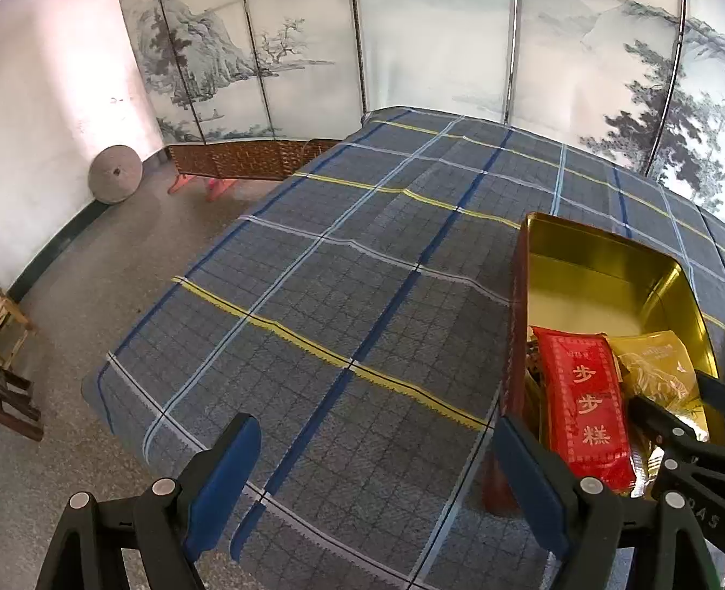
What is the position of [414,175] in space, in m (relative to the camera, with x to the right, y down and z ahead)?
(0.065, -0.154, 0.403)

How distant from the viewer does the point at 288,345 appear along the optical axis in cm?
24.4

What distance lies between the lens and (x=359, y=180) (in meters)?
0.403

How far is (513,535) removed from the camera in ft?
0.454

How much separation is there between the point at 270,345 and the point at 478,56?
1039 millimetres

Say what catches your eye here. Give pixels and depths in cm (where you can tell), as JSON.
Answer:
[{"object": "white wall", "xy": [27, 138]}, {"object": "folding screen", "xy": [432, 40]}, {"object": "round stone disc", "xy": [114, 175], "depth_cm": 190.5}]

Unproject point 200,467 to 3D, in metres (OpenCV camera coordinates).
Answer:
(-0.044, 0.044, 0.072)

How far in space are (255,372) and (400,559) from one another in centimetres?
16.0

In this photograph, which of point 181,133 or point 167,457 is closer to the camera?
point 167,457

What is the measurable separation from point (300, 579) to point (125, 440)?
0.567 ft

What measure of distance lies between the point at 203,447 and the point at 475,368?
19.7cm

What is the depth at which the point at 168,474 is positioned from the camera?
0.177 m

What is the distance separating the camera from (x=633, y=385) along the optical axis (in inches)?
5.67

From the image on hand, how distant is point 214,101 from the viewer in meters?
1.319

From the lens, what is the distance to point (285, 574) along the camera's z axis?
135 mm

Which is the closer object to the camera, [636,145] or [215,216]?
[636,145]

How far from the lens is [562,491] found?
0.195ft

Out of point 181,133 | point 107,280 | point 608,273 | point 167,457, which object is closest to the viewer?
point 167,457
